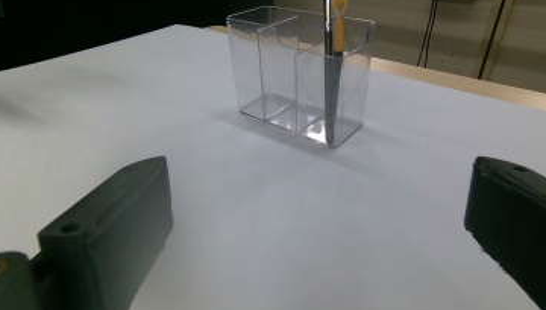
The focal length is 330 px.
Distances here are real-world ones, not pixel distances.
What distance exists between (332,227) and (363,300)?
0.054 meters

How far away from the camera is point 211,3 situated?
1321mm

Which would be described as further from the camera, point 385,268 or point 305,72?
point 305,72

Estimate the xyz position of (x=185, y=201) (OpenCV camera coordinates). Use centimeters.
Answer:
(-6.5, 3.4, 25.0)

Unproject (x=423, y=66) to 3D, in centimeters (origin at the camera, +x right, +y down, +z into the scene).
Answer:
(69.3, -40.8, 146.7)

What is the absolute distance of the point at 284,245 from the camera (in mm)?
211

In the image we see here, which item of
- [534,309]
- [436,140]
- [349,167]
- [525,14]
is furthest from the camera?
[525,14]

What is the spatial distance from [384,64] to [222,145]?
0.332 m

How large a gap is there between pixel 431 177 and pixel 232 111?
21.2 cm

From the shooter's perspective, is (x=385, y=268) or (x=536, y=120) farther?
(x=536, y=120)

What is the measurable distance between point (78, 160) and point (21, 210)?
63 millimetres

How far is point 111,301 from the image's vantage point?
64 millimetres

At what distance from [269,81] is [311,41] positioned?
2.33 inches

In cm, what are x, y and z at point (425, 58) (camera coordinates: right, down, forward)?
(69.2, -43.7, 144.8)

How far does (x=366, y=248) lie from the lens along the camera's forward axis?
8.07 inches

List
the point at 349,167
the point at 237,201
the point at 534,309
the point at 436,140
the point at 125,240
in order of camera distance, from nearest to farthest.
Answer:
the point at 125,240 → the point at 534,309 → the point at 237,201 → the point at 349,167 → the point at 436,140

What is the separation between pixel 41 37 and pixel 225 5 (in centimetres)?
66.5

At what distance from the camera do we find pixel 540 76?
120.7 cm

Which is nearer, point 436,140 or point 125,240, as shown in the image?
point 125,240

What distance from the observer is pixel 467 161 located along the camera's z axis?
26.9cm

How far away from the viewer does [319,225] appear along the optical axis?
223 millimetres

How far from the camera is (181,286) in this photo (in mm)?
192

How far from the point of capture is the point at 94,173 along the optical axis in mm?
286
